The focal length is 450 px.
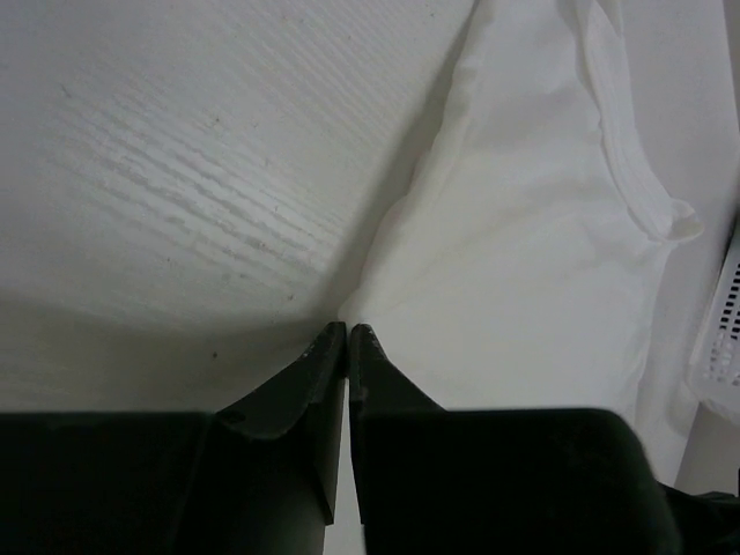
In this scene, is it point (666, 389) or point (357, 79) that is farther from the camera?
point (666, 389)

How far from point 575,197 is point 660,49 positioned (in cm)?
14.9

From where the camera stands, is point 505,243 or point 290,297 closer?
point 290,297

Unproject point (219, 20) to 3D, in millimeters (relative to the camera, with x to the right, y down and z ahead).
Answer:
(-36, -66, 112)

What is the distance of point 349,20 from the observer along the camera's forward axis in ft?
0.451

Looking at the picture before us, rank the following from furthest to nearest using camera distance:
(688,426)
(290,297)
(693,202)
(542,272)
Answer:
(688,426) > (693,202) > (542,272) > (290,297)

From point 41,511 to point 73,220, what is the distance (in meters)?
0.087

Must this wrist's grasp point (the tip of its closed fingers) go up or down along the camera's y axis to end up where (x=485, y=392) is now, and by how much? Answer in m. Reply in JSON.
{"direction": "down", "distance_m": 0.040}

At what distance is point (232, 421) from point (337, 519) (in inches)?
5.04

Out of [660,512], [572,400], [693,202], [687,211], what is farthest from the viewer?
[693,202]

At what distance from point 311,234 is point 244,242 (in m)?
0.023

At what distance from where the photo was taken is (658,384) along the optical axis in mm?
478

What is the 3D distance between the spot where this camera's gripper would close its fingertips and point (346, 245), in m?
0.030

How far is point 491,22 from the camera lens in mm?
181

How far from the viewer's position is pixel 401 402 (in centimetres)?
8.2

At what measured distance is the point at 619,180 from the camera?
0.291m

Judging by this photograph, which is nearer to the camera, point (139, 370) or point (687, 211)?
point (139, 370)

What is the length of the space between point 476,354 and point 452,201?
80 mm

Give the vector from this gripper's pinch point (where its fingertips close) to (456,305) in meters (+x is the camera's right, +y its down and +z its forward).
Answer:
(0.047, -0.007, 0.052)

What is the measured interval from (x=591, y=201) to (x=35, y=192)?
0.908 feet

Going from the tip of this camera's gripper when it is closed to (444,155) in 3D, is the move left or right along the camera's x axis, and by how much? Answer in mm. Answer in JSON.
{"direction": "right", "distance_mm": 37}

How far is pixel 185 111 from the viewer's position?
111mm

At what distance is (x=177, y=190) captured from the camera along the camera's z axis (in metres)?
0.113

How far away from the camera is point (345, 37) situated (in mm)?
137

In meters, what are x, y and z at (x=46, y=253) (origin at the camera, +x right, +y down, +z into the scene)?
(-0.069, -0.007, 0.097)

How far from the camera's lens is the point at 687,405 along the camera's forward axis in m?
0.608

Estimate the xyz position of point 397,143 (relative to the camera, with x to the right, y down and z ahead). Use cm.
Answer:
(1.3, -5.0, 16.1)
